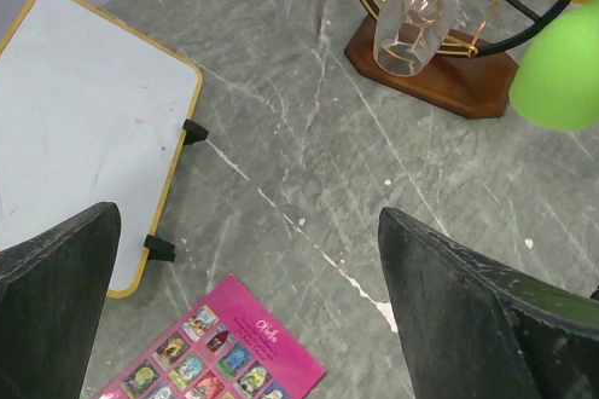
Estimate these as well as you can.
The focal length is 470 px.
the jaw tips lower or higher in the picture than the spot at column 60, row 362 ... Higher
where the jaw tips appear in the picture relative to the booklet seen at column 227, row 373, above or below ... Above
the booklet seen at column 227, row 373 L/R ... Left
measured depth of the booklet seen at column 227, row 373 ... 17 inches
